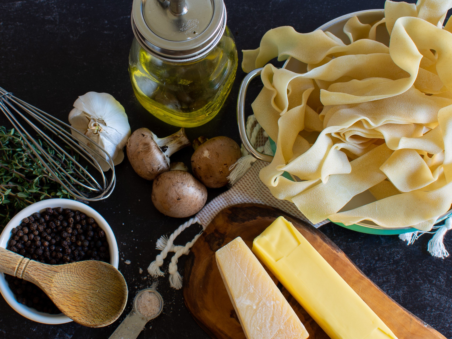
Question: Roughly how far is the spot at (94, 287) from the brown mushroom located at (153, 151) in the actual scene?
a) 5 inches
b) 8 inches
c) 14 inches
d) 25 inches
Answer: a

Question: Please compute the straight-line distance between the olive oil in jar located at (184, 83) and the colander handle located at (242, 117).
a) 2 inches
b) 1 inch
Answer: a

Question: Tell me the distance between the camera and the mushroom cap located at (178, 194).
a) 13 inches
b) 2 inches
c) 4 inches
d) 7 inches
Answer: a

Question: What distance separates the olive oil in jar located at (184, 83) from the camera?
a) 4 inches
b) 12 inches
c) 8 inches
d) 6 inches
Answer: b

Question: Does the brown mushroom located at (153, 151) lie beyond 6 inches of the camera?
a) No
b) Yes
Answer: b

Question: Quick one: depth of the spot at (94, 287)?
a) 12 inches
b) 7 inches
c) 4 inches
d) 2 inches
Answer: a

